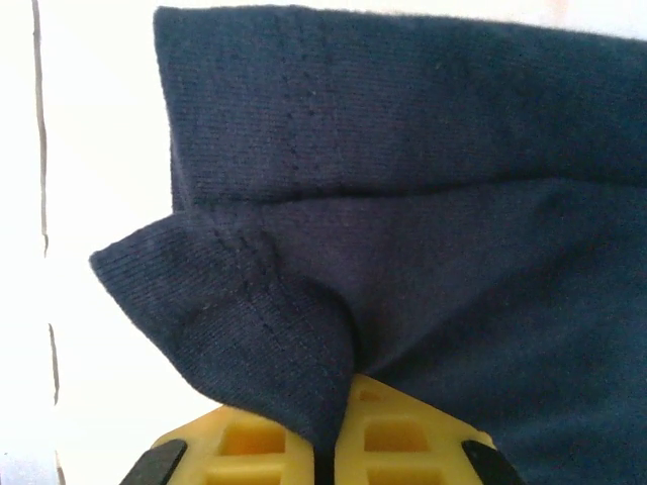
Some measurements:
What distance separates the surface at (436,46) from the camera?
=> 2.7in
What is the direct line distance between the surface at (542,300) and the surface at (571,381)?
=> 1.0in
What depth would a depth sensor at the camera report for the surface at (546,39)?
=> 2.8in
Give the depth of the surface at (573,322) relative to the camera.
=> 3.6in
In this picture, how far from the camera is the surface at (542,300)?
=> 3.6in
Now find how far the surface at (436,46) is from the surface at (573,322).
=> 2.7in
